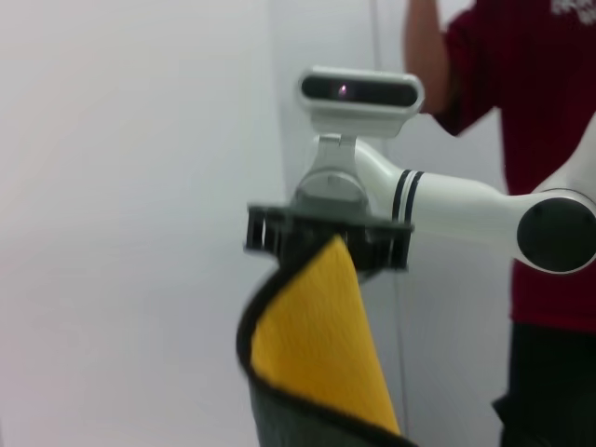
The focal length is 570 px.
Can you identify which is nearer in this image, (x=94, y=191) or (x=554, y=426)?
(x=94, y=191)

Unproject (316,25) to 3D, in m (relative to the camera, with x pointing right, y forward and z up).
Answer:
(0.055, 1.281, 0.452)

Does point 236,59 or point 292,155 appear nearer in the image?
point 236,59

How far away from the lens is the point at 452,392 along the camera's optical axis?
144.4 cm

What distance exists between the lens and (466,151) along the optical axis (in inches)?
54.52

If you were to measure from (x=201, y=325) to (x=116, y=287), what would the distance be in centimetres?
11.3

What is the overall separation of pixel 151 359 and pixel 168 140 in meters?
0.273

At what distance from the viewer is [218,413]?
0.730 metres

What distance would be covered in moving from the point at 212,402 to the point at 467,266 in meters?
0.888

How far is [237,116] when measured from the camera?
69.4 cm

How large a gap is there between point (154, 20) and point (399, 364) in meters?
1.038

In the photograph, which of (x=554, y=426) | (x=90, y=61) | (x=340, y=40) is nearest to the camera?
(x=90, y=61)

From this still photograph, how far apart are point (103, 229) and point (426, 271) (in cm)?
90.9

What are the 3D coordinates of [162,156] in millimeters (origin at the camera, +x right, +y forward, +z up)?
(-156, 686, 84)

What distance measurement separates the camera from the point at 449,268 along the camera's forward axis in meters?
1.410

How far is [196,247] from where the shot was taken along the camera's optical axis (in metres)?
0.703

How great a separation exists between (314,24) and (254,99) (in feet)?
2.175

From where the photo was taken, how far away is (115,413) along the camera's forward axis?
71.2cm

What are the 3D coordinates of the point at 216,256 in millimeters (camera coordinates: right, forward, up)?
(-94, 708, -38)

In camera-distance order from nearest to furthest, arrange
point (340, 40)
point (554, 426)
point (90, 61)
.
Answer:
point (90, 61)
point (554, 426)
point (340, 40)

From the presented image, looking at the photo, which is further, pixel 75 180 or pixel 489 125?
pixel 489 125

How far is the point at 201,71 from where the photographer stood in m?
0.682

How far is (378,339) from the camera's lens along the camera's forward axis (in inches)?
54.82
